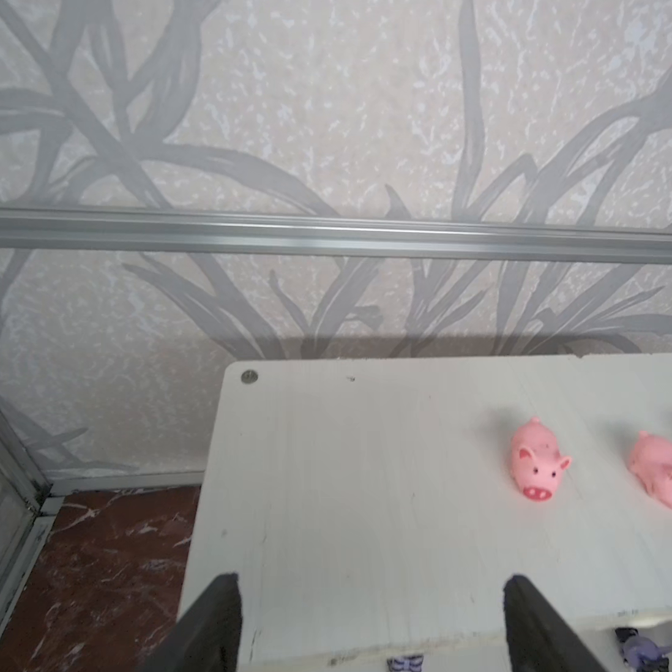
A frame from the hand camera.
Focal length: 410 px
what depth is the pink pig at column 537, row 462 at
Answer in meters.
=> 0.254 meters.
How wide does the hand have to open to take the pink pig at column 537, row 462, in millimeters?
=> 34 millimeters.
